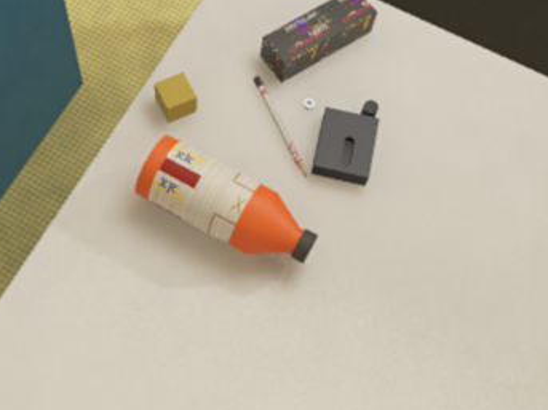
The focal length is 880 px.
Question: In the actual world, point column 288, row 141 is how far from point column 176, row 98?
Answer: approx. 0.119m

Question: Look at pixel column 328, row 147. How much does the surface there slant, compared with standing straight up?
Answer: approx. 89°

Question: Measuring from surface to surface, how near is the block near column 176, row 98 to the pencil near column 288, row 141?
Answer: approx. 0.067m

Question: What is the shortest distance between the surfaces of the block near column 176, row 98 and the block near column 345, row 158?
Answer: approx. 0.126m

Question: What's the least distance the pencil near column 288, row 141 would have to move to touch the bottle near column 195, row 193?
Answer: approx. 0.049m

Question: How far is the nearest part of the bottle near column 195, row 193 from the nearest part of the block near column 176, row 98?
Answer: approx. 0.032m

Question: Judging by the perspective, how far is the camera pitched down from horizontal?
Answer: approx. 68°

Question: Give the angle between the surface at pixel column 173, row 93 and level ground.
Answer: approx. 0°

